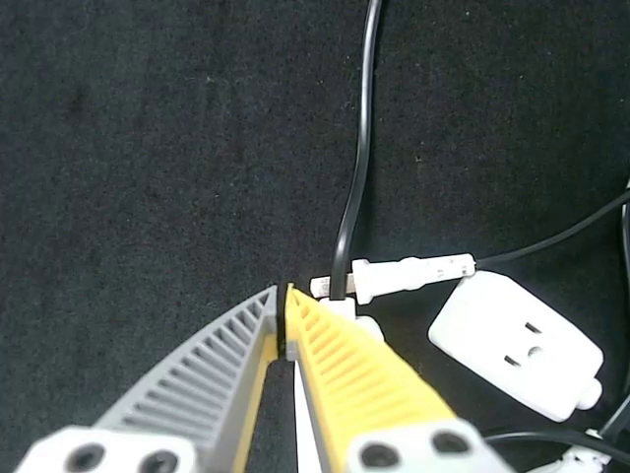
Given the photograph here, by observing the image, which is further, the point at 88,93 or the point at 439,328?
the point at 88,93

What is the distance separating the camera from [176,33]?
16.8 cm

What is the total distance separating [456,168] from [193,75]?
102 millimetres

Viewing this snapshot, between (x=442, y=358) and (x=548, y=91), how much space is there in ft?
0.34

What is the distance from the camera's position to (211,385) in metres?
0.09

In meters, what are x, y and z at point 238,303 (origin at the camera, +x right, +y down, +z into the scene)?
(-0.024, 0.026, 0.160)

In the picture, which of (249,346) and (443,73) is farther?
(443,73)

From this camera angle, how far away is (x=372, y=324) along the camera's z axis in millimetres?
141

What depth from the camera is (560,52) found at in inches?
6.45

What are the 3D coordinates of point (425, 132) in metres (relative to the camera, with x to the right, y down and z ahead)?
(0.044, -0.036, 0.163)

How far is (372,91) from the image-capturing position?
16.4 centimetres

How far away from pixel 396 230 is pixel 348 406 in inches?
3.32

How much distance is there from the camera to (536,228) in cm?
16.0

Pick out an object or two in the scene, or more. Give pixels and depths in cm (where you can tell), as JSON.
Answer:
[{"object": "black cord", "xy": [363, 128]}, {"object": "socket", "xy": [517, 346], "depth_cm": 13.5}]

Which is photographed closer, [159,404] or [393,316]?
[159,404]

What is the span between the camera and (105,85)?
168 millimetres

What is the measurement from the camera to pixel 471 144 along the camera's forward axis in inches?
6.39

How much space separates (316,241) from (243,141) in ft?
0.15
